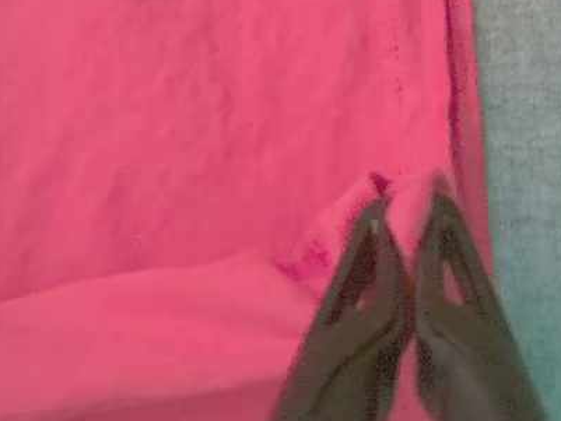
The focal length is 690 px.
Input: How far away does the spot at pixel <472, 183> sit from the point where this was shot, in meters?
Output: 0.138 m
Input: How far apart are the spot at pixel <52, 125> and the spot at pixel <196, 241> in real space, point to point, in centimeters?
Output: 4.4 cm
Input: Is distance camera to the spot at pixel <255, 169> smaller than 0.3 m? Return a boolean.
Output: true
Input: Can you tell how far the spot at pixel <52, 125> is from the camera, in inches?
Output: 6.6 in
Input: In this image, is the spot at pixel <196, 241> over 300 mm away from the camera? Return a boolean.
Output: false
